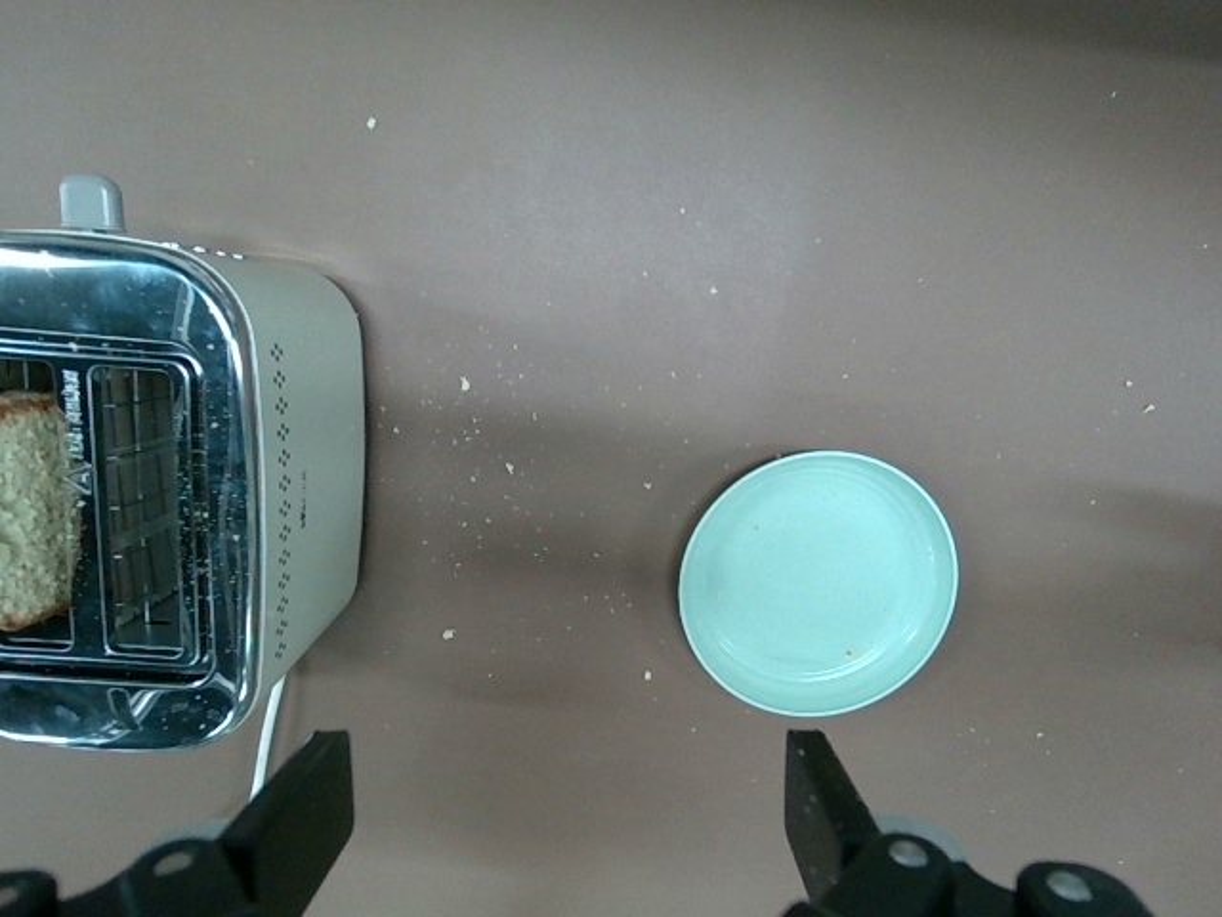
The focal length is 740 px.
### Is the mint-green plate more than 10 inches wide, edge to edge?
No.

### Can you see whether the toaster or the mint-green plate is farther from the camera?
The mint-green plate.

